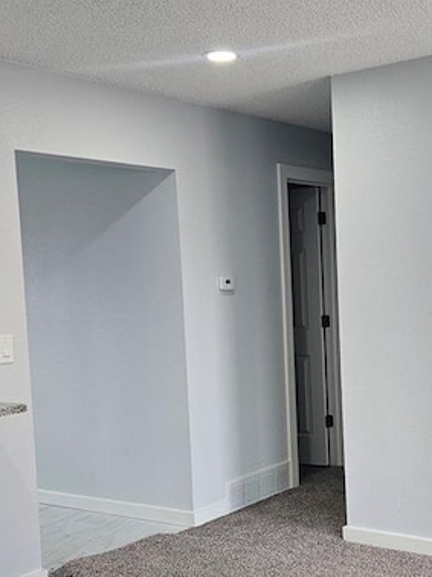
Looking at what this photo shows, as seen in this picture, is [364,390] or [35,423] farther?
[35,423]

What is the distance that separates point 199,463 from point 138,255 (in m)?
1.22

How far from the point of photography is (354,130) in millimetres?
4341

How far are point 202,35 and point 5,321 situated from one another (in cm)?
151

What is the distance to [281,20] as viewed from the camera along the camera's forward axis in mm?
3505

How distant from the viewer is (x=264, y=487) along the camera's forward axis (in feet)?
17.9

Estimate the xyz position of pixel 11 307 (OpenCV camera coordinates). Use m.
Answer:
(-0.91, 0.09, 4.08)

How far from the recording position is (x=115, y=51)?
12.9 feet

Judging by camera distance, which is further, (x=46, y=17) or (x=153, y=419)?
(x=153, y=419)

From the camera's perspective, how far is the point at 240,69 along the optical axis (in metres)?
4.26

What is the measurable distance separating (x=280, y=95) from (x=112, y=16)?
5.18ft

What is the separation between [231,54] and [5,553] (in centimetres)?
241

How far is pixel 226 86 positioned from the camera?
4.61m

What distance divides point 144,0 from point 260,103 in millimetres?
1841

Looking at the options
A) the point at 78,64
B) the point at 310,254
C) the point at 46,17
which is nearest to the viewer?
the point at 46,17

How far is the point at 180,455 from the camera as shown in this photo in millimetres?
4959

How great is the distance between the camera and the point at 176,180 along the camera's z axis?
492 centimetres

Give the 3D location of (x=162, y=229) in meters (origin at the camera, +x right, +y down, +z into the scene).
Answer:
(-0.29, -0.32, 4.98)

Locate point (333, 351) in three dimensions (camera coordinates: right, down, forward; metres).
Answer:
(0.83, 0.45, 6.19)

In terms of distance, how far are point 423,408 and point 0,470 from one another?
1.96 meters

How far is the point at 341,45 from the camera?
3.86 m

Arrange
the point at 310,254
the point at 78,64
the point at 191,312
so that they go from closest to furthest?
the point at 78,64 → the point at 191,312 → the point at 310,254

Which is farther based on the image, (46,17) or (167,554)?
(167,554)
